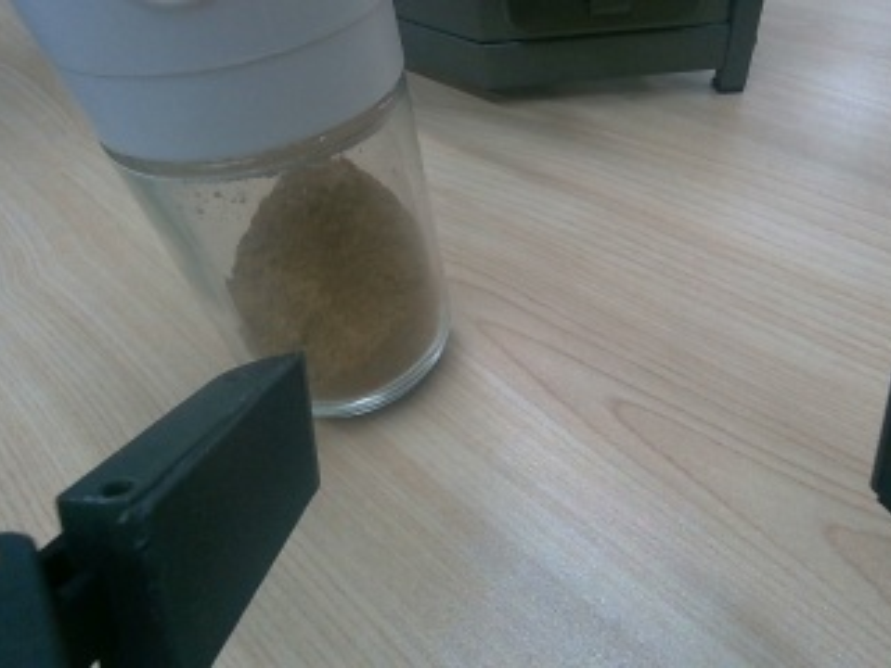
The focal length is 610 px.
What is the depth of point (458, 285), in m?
0.174
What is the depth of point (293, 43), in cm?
8.0
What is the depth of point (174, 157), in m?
0.086
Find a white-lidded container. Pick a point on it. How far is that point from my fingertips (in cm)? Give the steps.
Where the fingertips would meet: at (587, 368), depth ≈ 11.2 cm
White-lidded container: at (243, 98), depth ≈ 8.2 cm
Forward = object depth − fingertip depth = 8.2 − 11.2 = -3.0 cm
Right of the fingertips ≈ -4.9 cm
Down from the fingertips ≈ -3.8 cm
Straight-line distance = √(forward² + right² + down²) = √((-3.0)² + (-4.9)² + (-3.8)²) = 6.9 cm
